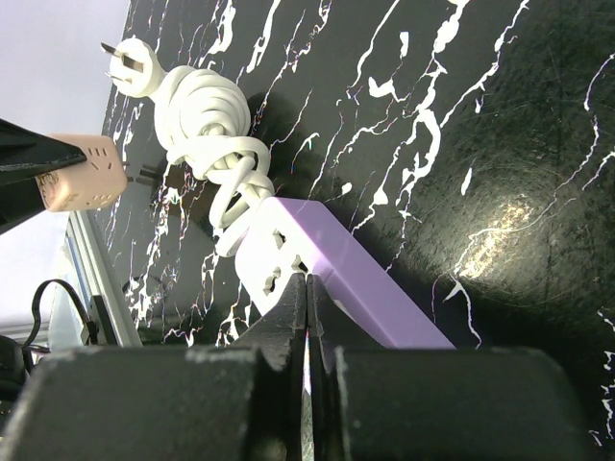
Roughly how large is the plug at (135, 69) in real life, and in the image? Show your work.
Physical size: about 3.6 cm
Endpoints: (128, 39), (142, 96)
Size in pixels = sqrt((142 - 128)^2 + (96 - 39)^2) = 59 px
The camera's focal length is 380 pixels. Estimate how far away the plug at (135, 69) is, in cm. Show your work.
Depth = focal length * physical size / size in pixels = 380 * 3.6 / 59 = 23.2 cm
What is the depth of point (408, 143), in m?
0.160
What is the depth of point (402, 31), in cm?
16.4
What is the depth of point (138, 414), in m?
0.031
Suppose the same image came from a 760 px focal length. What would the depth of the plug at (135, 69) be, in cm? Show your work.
Depth = focal length * physical size / size in pixels = 760 * 3.6 / 59 = 46.4 cm
